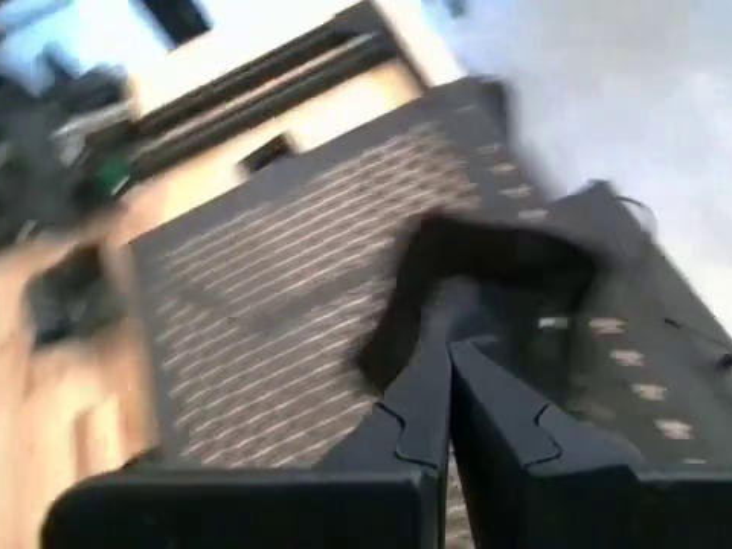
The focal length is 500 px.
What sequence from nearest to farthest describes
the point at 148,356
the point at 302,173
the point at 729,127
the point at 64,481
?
1. the point at 148,356
2. the point at 302,173
3. the point at 64,481
4. the point at 729,127

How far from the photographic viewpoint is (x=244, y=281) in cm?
25.9

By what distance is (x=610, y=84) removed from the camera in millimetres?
1332

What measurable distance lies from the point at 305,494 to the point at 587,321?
189 mm

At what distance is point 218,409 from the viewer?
0.234 meters

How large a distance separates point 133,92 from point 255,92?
161mm

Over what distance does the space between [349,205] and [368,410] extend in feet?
0.346

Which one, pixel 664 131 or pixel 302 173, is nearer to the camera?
pixel 302 173

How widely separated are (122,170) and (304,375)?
1.296ft

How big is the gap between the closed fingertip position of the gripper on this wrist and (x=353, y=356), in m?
0.122

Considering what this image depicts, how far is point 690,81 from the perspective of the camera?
1.271 m

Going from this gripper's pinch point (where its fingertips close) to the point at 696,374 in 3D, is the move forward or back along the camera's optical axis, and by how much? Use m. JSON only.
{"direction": "forward", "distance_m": 0.074}

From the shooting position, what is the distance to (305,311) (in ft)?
0.793

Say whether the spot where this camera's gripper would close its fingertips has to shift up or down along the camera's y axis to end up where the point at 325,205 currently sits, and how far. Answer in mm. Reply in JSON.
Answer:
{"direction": "up", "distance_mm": 55}

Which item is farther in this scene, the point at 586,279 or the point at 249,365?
the point at 249,365

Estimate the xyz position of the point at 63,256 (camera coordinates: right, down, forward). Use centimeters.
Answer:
(-28.2, -1.6, 48.4)

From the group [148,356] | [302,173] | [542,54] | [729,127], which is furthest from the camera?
[542,54]

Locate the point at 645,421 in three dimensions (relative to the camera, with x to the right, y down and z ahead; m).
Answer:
(0.107, 0.056, 0.181)

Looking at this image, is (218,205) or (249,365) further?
(218,205)

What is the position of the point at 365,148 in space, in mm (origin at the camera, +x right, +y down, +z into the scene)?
(0, -69, 272)

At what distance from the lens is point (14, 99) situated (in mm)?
323

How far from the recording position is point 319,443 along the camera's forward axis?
21.5cm

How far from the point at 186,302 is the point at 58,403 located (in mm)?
276

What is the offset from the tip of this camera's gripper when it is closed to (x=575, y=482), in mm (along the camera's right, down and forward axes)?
(0, 0, -65)

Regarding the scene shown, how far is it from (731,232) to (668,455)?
3.884 ft

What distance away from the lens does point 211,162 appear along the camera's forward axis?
0.516 metres

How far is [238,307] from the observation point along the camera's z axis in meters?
0.253
